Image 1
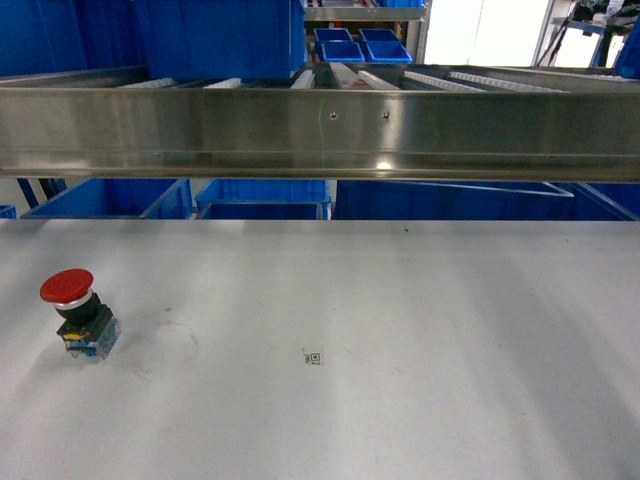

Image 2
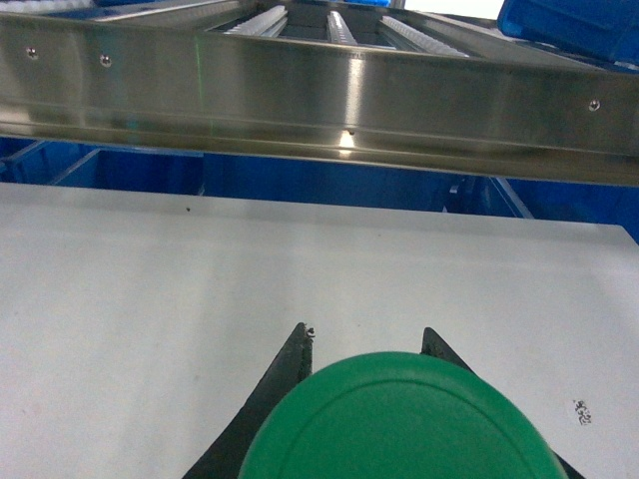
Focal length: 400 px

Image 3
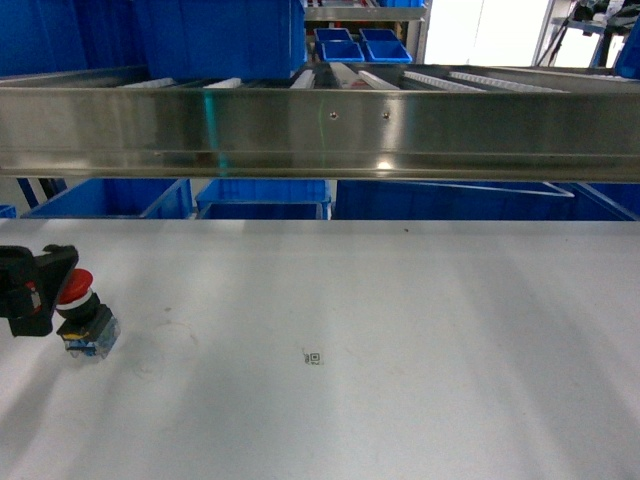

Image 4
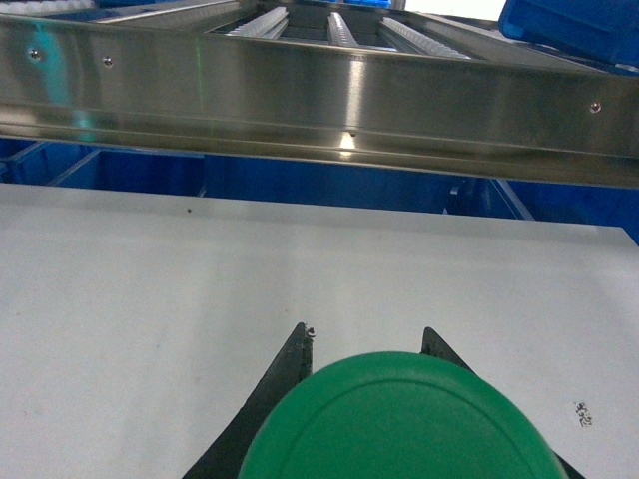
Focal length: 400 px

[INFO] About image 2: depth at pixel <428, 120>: 0.351 m
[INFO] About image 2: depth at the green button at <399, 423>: 0.066 m
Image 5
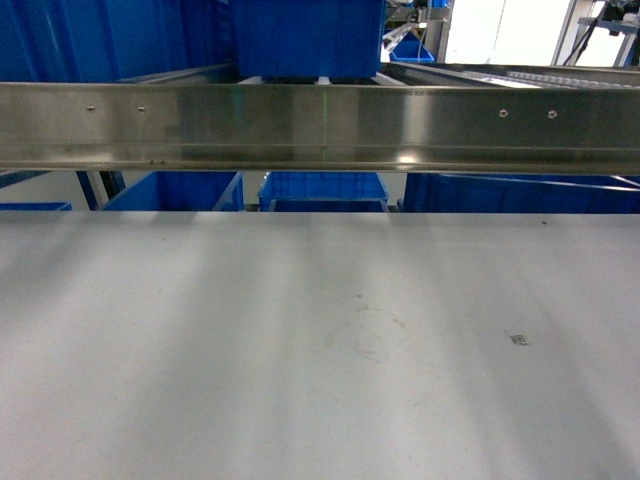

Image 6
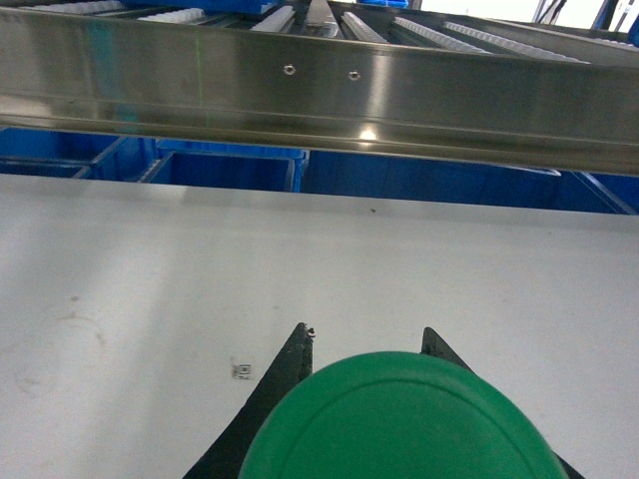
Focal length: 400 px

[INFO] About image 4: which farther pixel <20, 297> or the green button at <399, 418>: pixel <20, 297>
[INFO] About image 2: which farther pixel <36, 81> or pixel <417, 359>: pixel <36, 81>
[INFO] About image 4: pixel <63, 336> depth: 0.307 m
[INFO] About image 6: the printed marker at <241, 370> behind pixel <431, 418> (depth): 0.236 m
